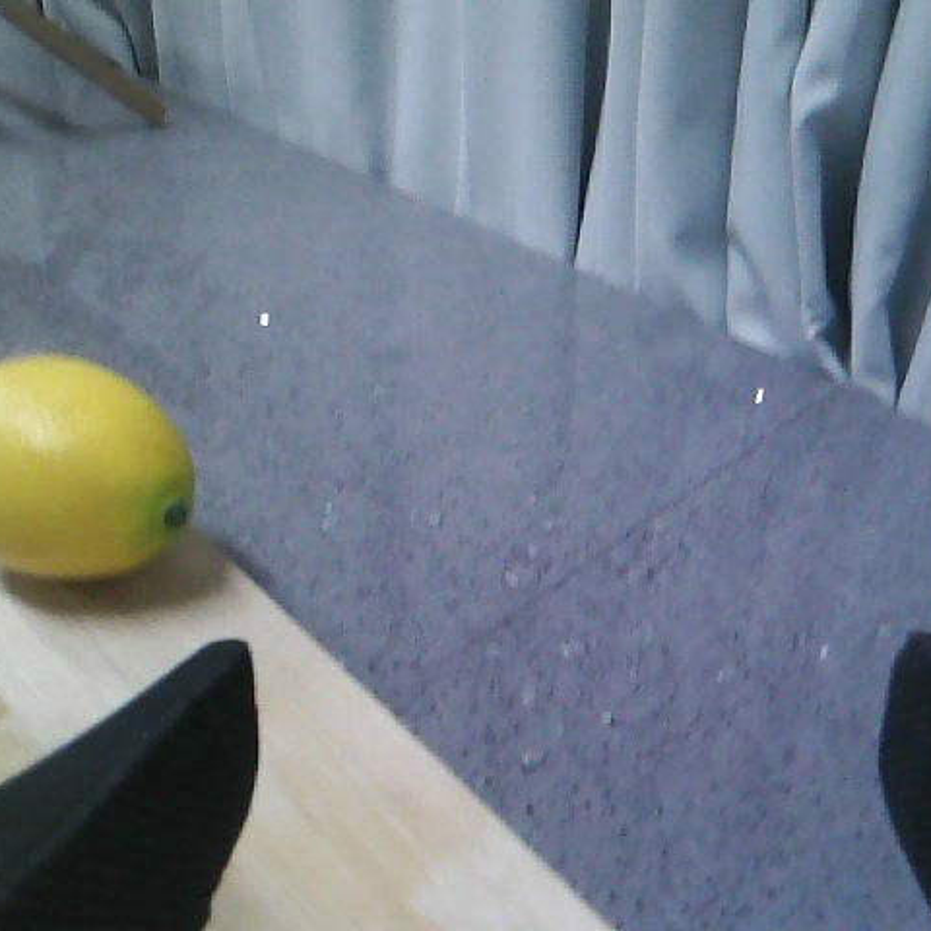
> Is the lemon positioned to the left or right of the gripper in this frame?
left
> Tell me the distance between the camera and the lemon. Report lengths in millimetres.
269
